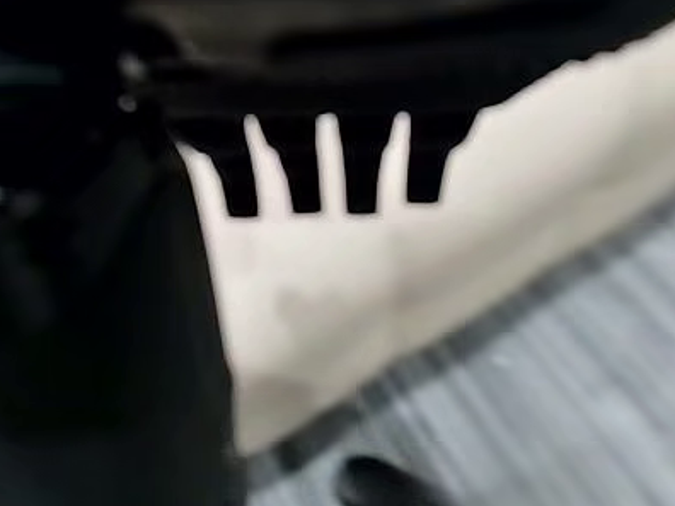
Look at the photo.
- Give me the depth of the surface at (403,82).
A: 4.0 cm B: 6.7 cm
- B
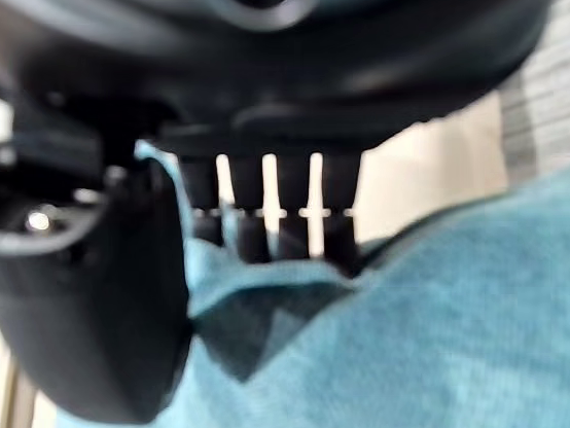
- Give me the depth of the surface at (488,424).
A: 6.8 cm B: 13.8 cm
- A
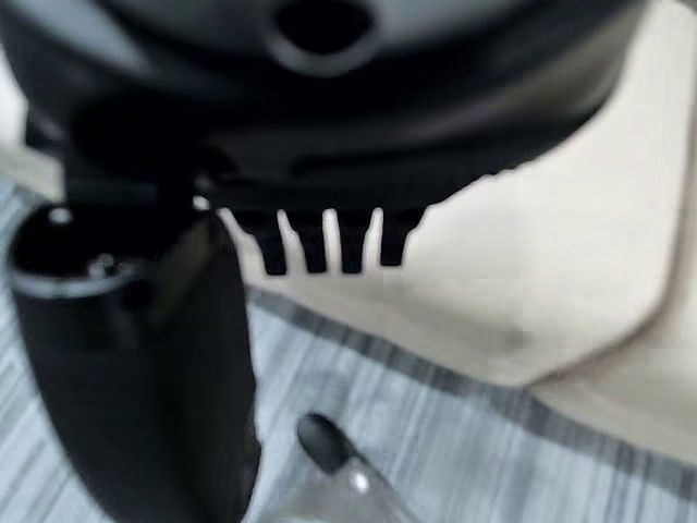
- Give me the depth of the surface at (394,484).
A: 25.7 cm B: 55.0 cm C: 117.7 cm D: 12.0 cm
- B
